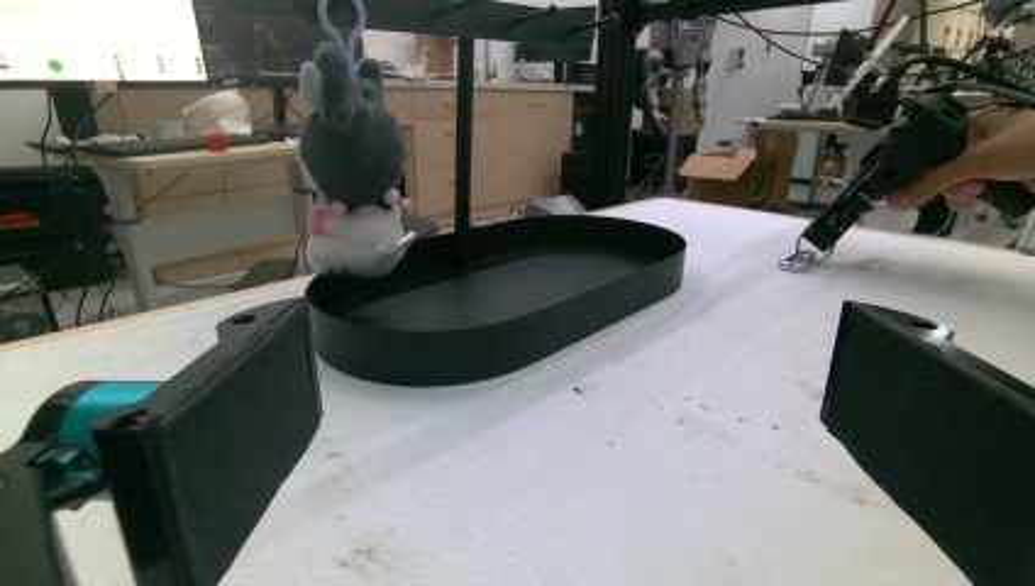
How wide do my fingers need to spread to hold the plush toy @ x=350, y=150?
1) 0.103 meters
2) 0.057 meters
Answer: 2)
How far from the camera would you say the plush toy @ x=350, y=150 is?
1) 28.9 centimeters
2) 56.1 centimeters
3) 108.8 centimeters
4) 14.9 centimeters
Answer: 1)
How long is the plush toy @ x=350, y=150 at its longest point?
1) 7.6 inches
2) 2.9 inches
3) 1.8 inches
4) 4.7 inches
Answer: 4)
